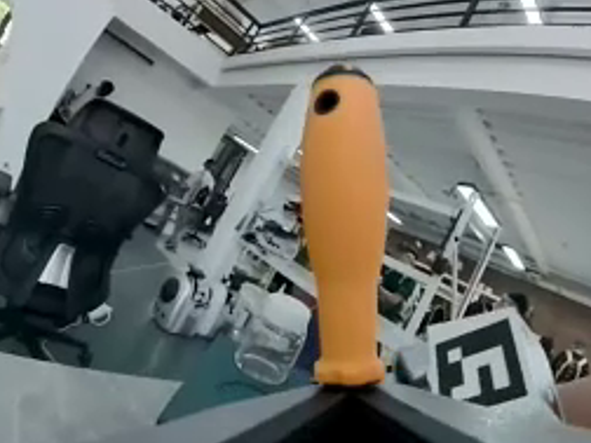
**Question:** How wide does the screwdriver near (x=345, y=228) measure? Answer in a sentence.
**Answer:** To grasp the screwdriver near (x=345, y=228), the gripper must open about 26 mm.

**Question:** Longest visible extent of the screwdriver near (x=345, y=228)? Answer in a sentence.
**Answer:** The estimate for the length of the screwdriver near (x=345, y=228) is 104 mm.

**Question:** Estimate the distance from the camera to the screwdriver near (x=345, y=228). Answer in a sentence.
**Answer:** The photo places the screwdriver near (x=345, y=228) at a depth of 107 mm.

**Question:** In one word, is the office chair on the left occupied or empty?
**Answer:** Empty

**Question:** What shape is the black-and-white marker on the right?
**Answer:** Square

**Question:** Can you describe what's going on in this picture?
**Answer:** A gripper holds an orange-handled tool up close to the camera, in a large, bright indoor workspace seen at a tilt. Behind it are a black office chair on the left, a clear container and a white block with a black-and-white square marker. Further back there is cluttered equipment, with a railed upper level and ceiling lights above.

